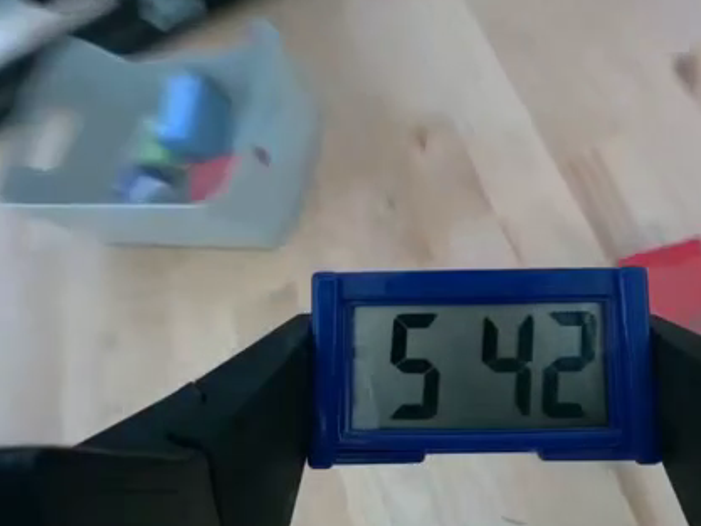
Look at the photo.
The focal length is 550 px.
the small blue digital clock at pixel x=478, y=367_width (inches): 1.2
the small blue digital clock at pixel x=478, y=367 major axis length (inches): 2.3
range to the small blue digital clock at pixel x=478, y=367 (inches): 3.6
